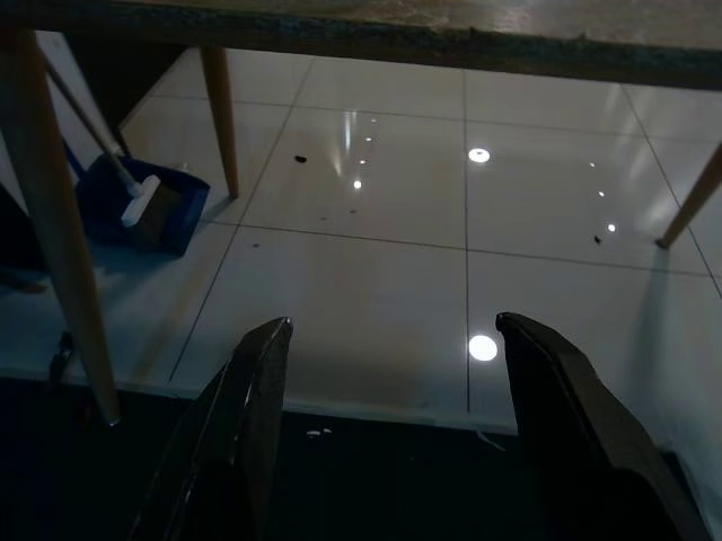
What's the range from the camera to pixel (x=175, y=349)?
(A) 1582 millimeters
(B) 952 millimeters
B
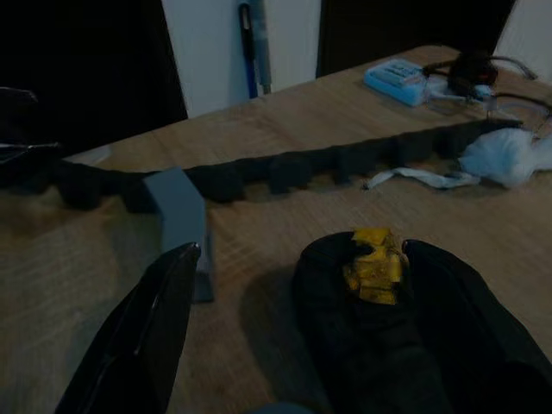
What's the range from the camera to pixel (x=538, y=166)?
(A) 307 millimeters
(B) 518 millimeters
A
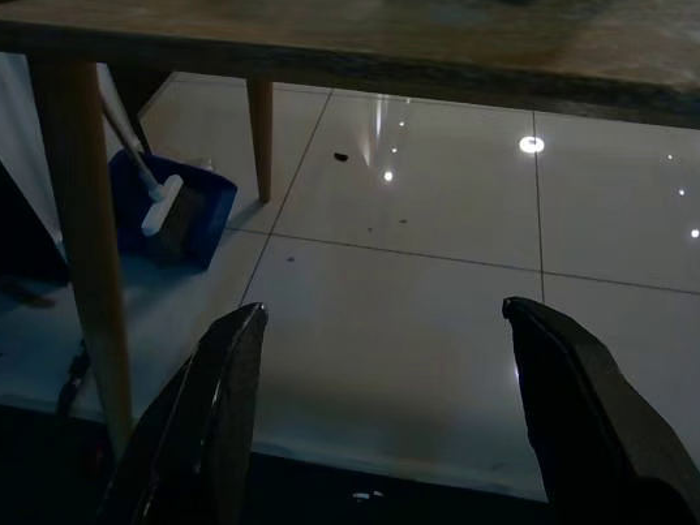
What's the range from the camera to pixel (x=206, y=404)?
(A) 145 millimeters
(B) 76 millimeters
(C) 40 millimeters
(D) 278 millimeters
B
